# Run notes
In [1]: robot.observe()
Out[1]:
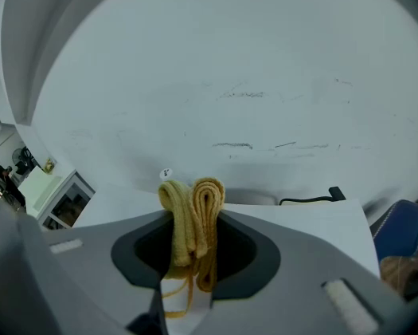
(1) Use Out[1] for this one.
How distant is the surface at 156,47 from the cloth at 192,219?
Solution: 23.9 cm
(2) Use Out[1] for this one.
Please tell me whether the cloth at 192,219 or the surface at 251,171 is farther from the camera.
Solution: the surface at 251,171
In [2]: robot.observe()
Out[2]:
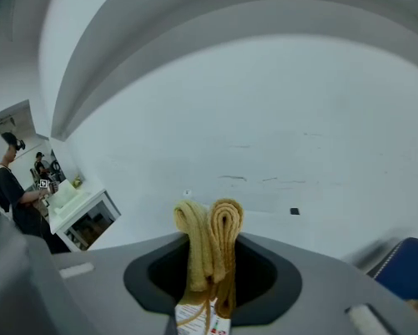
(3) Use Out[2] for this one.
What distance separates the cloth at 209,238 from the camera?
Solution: 8.5 cm
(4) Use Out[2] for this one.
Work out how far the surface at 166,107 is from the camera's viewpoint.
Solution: 34.4 cm
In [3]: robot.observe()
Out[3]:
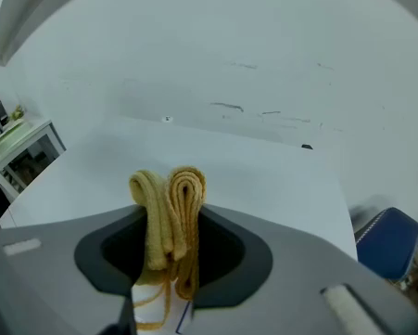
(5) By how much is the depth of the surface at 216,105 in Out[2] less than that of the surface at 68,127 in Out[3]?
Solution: 26.3 cm
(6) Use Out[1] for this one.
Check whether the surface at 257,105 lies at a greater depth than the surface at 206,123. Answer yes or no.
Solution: no
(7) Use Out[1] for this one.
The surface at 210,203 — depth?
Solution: 9.4 cm
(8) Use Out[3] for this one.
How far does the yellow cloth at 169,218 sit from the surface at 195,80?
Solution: 30.0 cm
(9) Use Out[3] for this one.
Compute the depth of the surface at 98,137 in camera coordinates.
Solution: 20.1 cm
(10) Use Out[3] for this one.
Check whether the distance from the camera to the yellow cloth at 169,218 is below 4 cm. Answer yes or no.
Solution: no
